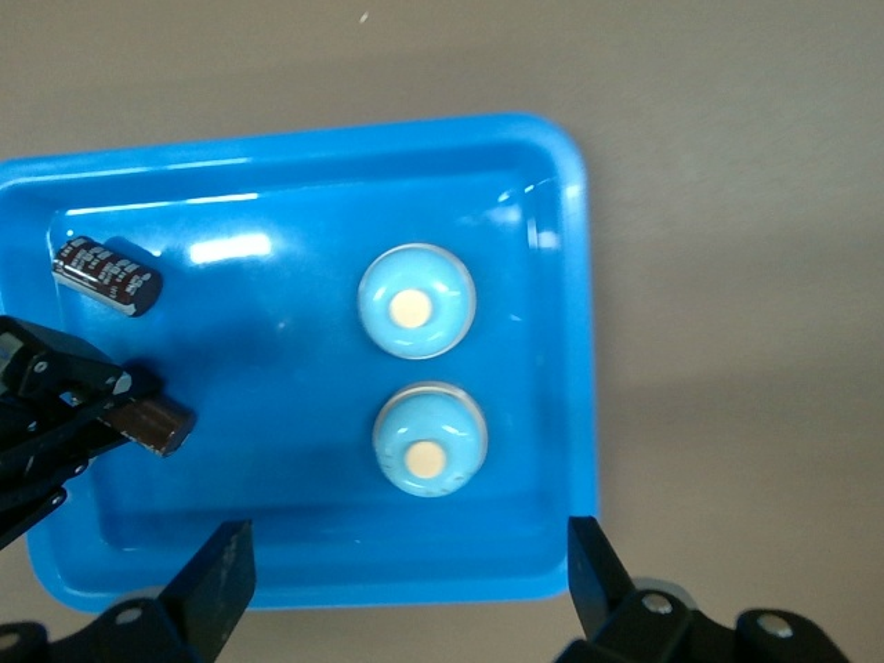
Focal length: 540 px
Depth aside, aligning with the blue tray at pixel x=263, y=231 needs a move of 3.7 in to the left and 4.0 in up.
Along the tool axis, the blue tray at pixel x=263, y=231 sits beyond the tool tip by 6.2 in.
